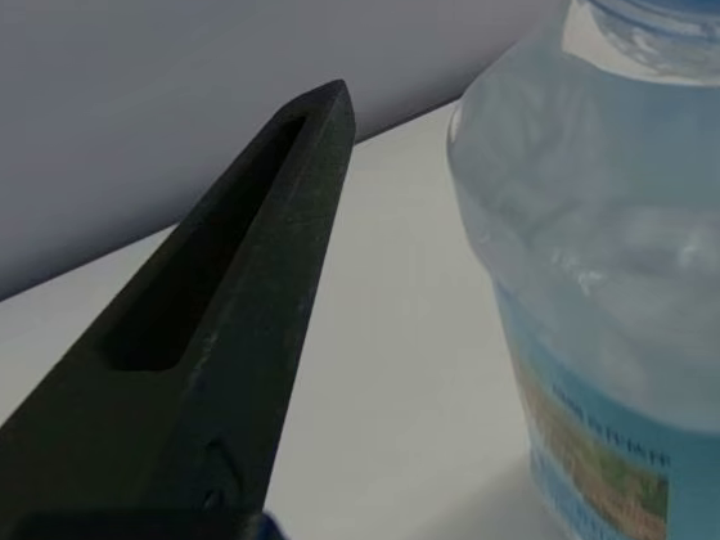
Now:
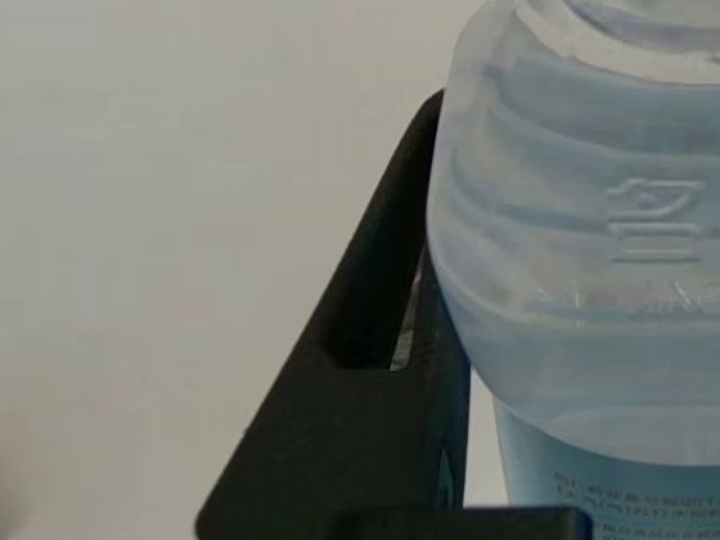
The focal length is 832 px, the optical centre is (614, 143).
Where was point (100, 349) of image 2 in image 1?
out of view
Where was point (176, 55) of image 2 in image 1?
out of view
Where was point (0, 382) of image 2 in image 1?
out of view
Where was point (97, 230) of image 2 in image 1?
out of view
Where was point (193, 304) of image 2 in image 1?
out of view
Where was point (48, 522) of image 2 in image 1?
out of view
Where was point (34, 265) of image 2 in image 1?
out of view
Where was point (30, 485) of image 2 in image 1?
out of view
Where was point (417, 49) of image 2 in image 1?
out of view
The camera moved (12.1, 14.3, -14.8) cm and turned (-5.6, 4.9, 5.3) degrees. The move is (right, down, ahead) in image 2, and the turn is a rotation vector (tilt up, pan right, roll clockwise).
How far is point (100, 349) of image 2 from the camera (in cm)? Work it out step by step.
Match in image 1: out of view, so can't triangulate
Depth: about 25.0 cm
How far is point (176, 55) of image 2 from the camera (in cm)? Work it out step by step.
Match in image 1: out of view, so can't triangulate
Depth: about 32.5 cm
